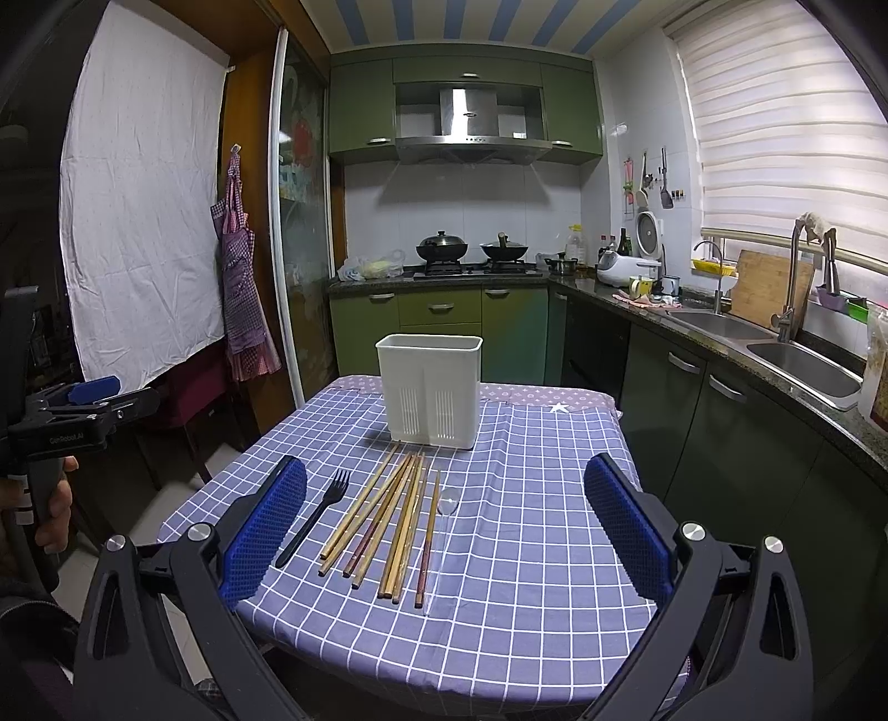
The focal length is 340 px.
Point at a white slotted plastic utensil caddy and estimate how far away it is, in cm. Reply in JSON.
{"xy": [430, 374], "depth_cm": 46.4}
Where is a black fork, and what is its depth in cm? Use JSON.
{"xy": [334, 494], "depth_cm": 40.7}
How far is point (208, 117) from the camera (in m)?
0.912
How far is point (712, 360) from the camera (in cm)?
64.6
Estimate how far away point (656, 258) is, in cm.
144.6
